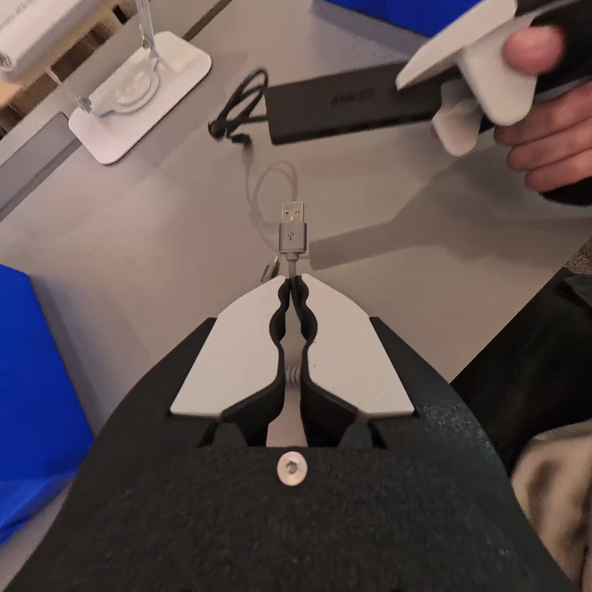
Prompt: Which is further into the scene, pixel (548, 533) or pixel (552, 320)?
(A) pixel (552, 320)
(B) pixel (548, 533)
Response: A

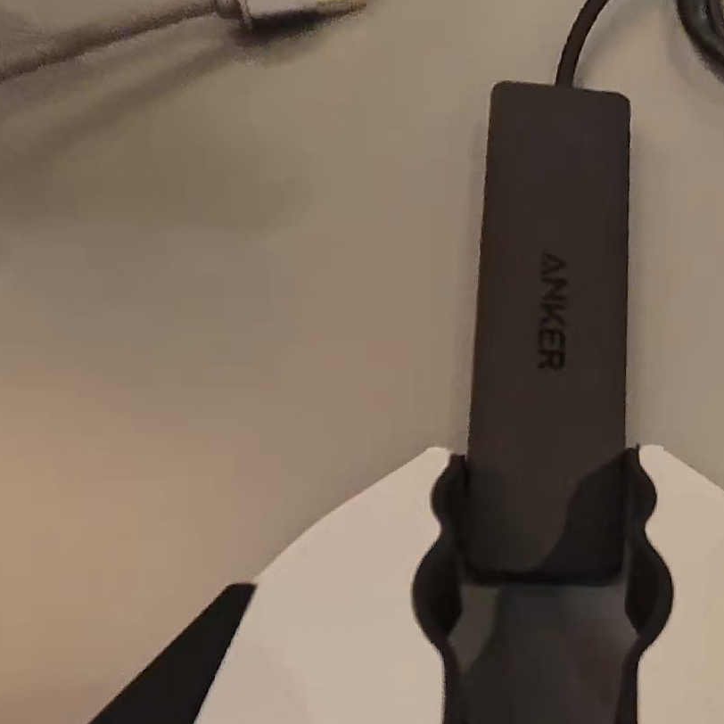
Prompt: Which is further into the scene, pixel (187, 178) or pixel (517, 524)?
(A) pixel (517, 524)
(B) pixel (187, 178)
Response: B

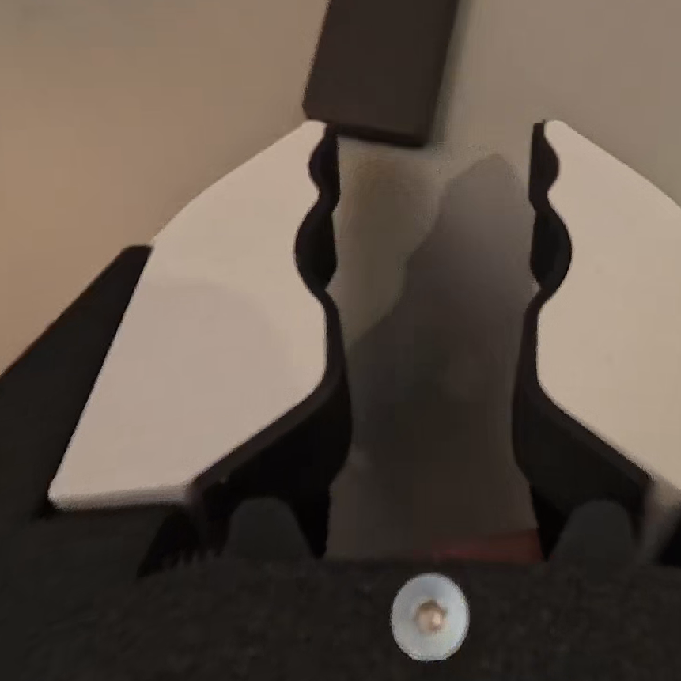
Prompt: Which is further into the scene, pixel (554, 130) or pixel (124, 421)?
(A) pixel (124, 421)
(B) pixel (554, 130)
Response: B

